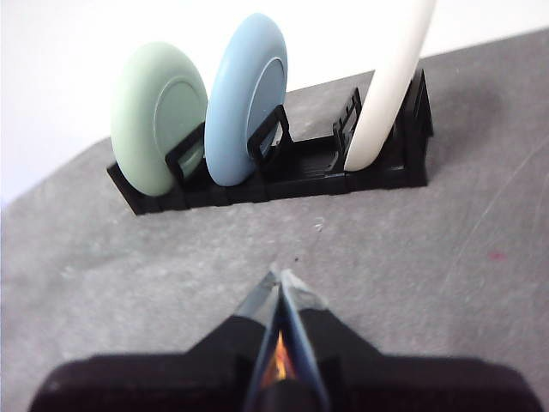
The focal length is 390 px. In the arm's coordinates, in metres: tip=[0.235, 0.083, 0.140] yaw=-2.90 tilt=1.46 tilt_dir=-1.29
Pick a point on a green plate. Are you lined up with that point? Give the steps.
Green plate: pixel (154, 119)
Where the gripper would land if lowered vertically: below the picture
Gap right in the picture: about -0.150 m
Gap up in the picture: about 0.332 m
Picture right, in the arm's axes = (cos(yaw), sin(yaw)) = (cos(-2.90), sin(-2.90)) = (-0.971, -0.239)
Picture up, in the arm's axes = (-sin(yaw), cos(yaw)) = (0.239, -0.971)
Move = gap right * picture right + gap up * picture up = -0.150 * (-0.971, -0.239) + 0.332 * (0.239, -0.971) = (0.225, -0.287) m
Target = tip + move = (0.235, 0.083) + (0.225, -0.287) = (0.460, -0.204) m
Length of the move = sqrt(0.225^2 + (-0.287)^2) = 0.365 m
Lined up (within 0.02 m)? 0.365 >= 0.02, so no
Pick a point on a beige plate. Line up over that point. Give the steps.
Beige plate: pixel (390, 93)
Where the gripper would land if lowered vertically: below the picture
Gap right in the picture: about 0.089 m
Gap up in the picture: about 0.211 m
Picture right, in the arm's axes = (cos(yaw), sin(yaw)) = (cos(-2.90), sin(-2.90)) = (-0.971, -0.239)
Picture up, in the arm's axes = (-sin(yaw), cos(yaw)) = (0.239, -0.971)
Move = gap right * picture right + gap up * picture up = 0.089 * (-0.971, -0.239) + 0.211 * (0.239, -0.971) = (-0.036, -0.226) m
Target = tip + move = (0.235, 0.083) + (-0.036, -0.226) = (0.199, -0.143) m
Length of the move = sqrt((-0.036)^2 + (-0.226)^2) = 0.229 m
Lined up already (within 0.02 m)? 0.229 >= 0.02, so no
